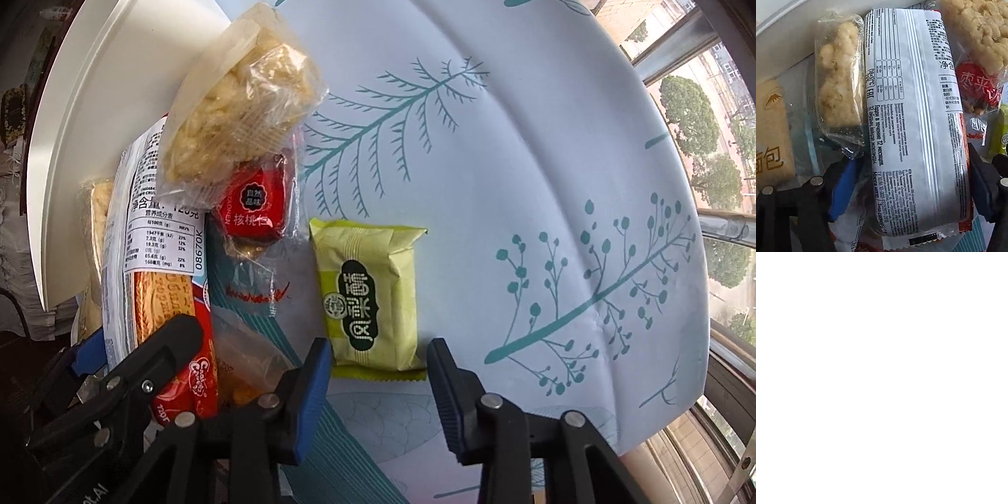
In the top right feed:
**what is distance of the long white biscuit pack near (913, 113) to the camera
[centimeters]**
Somewhere near 9.8 cm.

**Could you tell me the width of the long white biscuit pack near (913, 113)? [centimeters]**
The long white biscuit pack near (913, 113): about 5.3 cm.

